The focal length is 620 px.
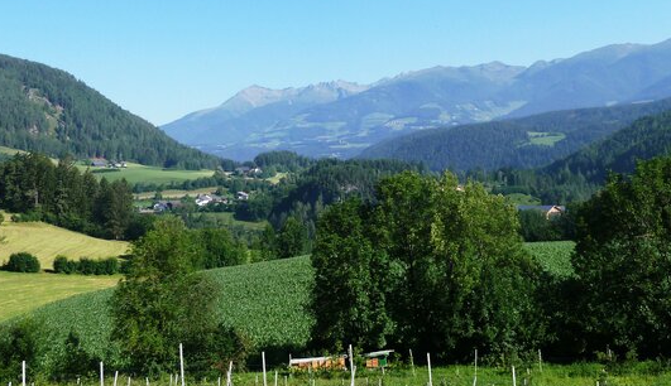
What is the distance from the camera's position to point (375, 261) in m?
41.5

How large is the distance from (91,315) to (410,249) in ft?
140

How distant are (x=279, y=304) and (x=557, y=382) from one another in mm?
39875

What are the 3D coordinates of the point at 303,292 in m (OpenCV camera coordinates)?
(-3.67, 11.55, 73.01)

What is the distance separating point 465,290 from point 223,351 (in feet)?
51.5

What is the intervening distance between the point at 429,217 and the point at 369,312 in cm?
800

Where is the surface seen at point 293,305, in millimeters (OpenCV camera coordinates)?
(-4407, 11969, 66407)

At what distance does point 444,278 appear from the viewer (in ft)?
133

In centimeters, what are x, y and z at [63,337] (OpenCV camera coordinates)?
(-2622, 1394, 6075)

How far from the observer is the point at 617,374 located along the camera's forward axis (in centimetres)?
3440

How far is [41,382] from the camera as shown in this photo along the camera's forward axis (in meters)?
37.3

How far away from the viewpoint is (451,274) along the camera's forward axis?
4029 centimetres

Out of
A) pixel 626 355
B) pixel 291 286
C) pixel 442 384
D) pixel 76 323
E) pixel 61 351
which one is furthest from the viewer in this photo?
pixel 291 286

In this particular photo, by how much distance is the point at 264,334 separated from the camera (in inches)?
2151

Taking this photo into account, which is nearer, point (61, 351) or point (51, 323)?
point (61, 351)

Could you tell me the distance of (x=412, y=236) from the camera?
42101 millimetres

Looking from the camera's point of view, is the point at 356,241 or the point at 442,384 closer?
the point at 442,384

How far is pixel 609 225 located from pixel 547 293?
617cm

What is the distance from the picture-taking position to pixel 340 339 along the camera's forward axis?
3980 centimetres

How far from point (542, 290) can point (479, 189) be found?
8.66 m

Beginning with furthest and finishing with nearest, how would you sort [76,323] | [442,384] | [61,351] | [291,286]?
[291,286], [76,323], [61,351], [442,384]

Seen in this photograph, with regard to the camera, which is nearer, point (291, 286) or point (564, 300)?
point (564, 300)

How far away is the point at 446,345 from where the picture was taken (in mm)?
39575
